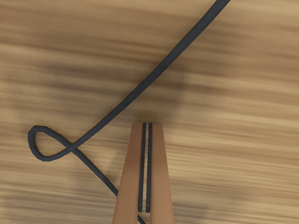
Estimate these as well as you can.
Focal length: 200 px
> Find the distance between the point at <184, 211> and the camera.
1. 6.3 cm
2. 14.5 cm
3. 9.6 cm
2.
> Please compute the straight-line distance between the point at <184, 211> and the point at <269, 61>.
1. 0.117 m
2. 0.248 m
1.
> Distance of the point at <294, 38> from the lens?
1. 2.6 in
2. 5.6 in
1.
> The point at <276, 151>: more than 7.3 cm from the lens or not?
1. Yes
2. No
1.
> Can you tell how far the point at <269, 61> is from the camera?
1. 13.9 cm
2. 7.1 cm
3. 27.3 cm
2.
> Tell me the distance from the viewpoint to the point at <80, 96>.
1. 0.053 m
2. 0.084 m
2.
